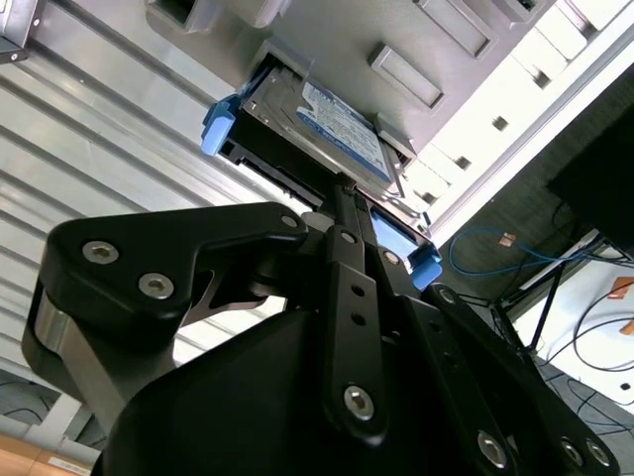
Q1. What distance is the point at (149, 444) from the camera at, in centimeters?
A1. 5.2 cm.

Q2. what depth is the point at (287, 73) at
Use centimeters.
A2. 23.6 cm.

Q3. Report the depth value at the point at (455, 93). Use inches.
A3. 11.1 in.

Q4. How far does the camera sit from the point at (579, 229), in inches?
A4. 48.7 in.

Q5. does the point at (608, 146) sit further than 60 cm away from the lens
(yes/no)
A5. Yes.

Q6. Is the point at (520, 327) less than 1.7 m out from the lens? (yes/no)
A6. Yes.

